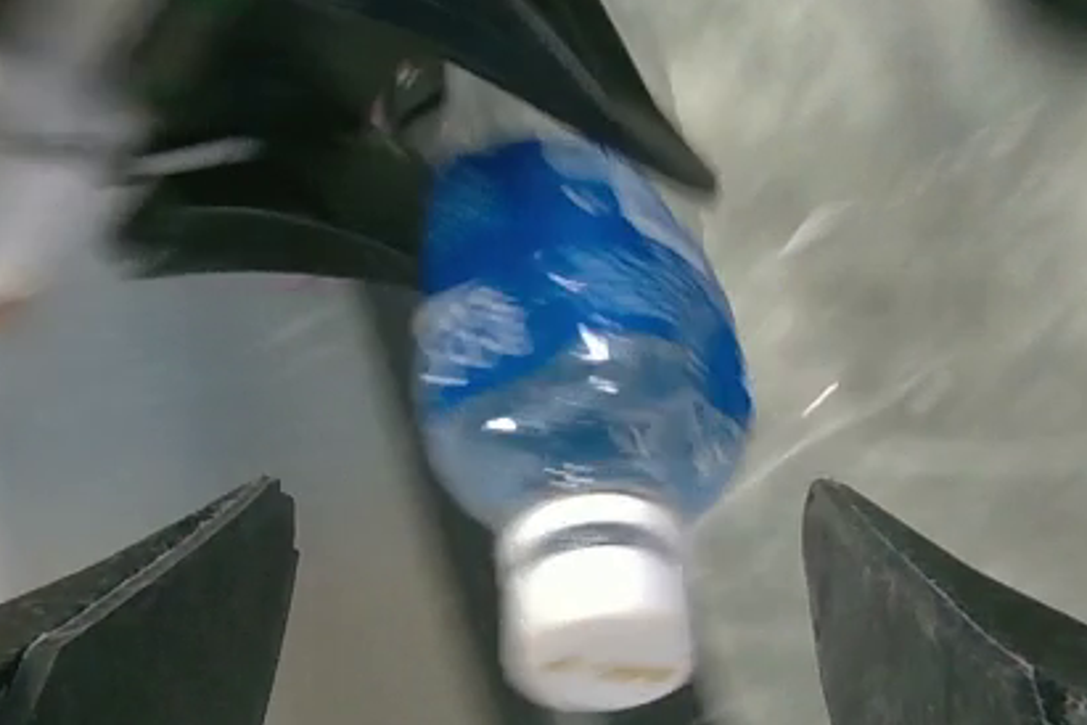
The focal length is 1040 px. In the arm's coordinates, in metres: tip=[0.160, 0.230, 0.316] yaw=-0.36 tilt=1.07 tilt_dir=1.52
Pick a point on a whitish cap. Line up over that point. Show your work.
Whitish cap: pixel (591, 617)
Where the gripper would land: (611, 498)
Error right in the picture ≈ 0.001 m
Error up in the picture ≈ -0.018 m
Picture right, in the arm's axes = (cos(yaw), sin(yaw)) = (cos(-0.36), sin(-0.36)) = (0.936, -0.352)
Picture up, in the arm's axes = (-sin(yaw), cos(yaw)) = (0.352, 0.936)
Move = error right · picture right + error up · picture up = 0.001 · (0.936, -0.352) + (-0.018) · (0.352, 0.936) = (-0.005, -0.017) m
Target = tip + move = (0.160, 0.230) + (-0.005, -0.017) = (0.155, 0.213) m
Length of the move = √((-0.005)² + (-0.017)²) = 0.018 m
Lined up before moving (within 0.02 m)? 0.018 < 0.02, so yes
